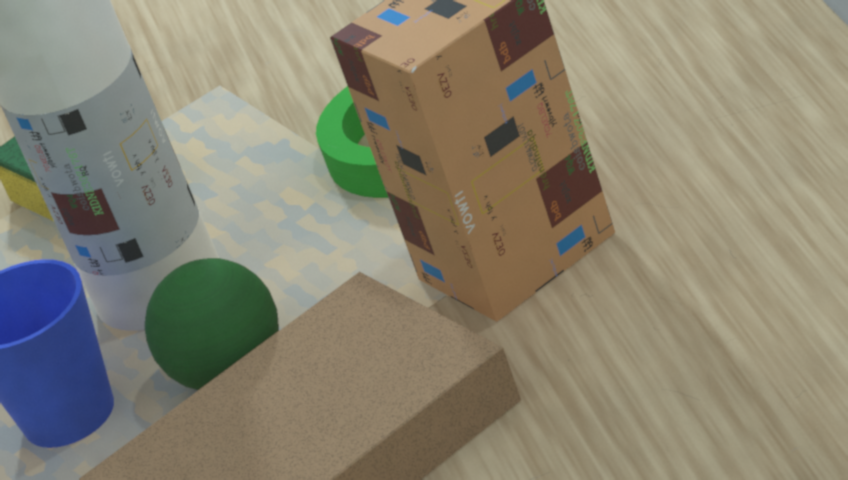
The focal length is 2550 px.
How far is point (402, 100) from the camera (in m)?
1.274
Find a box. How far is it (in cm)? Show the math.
Location: (476, 144)
Edges: (383, 181), (577, 110)
Apparent size = √((577 - 383)² + (181 - 110)²) = 207 px
True size ≈ 10.9 cm
Distance = focal length · true size / apparent size = 2550 · 10.9 / 207 = 134.3 cm
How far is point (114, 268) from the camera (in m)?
1.403
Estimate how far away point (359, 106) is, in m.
1.319
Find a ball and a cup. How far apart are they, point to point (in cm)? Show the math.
Ball: at (207, 319), depth ≈ 131.5 cm
Cup: at (52, 360), depth ≈ 132.4 cm
Difference across the image ≈ 8.4 cm
Depth difference = 132.4 - 131.5 = 0.9 cm
Straight-line distance = √(difference across the image² + depth difference²) = √(8.4² + 0.9²) = 8.4 cm
